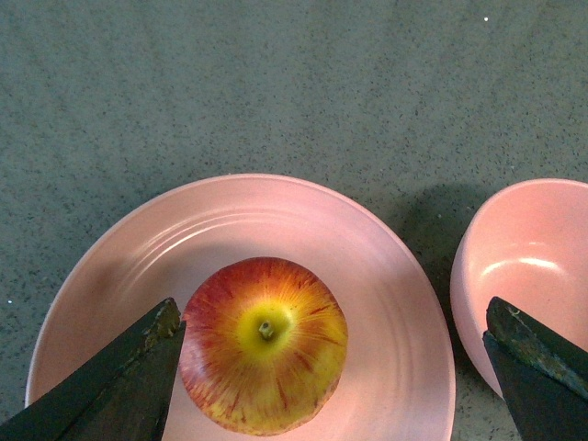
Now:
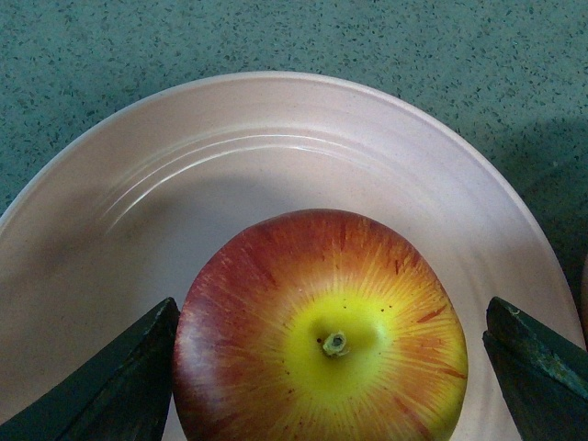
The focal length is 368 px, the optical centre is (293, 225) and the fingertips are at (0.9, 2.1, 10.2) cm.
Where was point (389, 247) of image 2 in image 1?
[296, 275]
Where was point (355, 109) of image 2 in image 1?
[292, 193]
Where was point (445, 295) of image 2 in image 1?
[332, 300]
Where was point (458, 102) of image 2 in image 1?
[369, 179]
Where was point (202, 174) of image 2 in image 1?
[193, 243]
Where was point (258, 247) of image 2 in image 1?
[223, 278]
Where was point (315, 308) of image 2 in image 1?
[254, 309]
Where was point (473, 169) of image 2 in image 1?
[373, 226]
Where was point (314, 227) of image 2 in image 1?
[254, 266]
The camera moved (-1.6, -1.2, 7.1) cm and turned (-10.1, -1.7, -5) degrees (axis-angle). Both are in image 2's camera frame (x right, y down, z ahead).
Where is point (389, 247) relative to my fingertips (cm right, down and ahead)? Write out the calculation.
In image 1: (296, 275)
Lens distortion: small
With the camera's turn undone = (296, 275) rotated by (10.1, 1.7, 5) degrees = (305, 210)
Parallax in x = 305 - 389 = -84 px
Pixels from centre = 305 - 293 = 12 px
Depth = (focal length · move right - pixels from centre · move ahead) / parallax = (368 · (-1.6) - 12 · 7.1) / (-84) = (-588.8 - 85.2) / (-84) = -674 / (-84) = 8.0 cm
Right of the camera = (x - centre x) · depth / focal length = (389 - 293) · 8.0 / 368 = 2.1 cm
Down from the camera = (y - centre y) · depth / focal length = (247 - 225) · 8.0 / 368 = 0.5 cm
From the fingertips = (right, down, depth) - fingertips = (2.1, 0.5, 8.0) - (0.9, 2.1, 10.2) = (1.2, -1.6, -2.2) cm
Between the fingers? no
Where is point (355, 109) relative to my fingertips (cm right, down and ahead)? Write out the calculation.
In image 1: (292, 193)
Lens distortion: small
With the camera's turn undone = (292, 193) rotated by (10.1, 1.7, 5) degrees = (309, 126)
Parallax in x = 309 - 355 = -46 px
Pixels from centre = 309 - 293 = 16 px
Depth = (focal length · move right - pixels from centre · move ahead) / parallax = (368 · (-1.6) - 16 · 7.1) / (-46) = (-588.8 - 113.6) / (-46) = -702.4 / (-46) = 15.3 cm
Right of the camera = (x - centre x) · depth / focal length = (355 - 293) · 15.3 / 368 = 2.6 cm
Down from the camera = (y - centre y) · depth / focal length = (109 - 225) · 15.3 / 368 = -4.8 cm
From the fingertips = (right, down, depth) - fingertips = (2.6, -4.8, 15.3) - (0.9, 2.1, 10.2) = (1.7, -6.9, 5.1) cm
Between the fingers? no
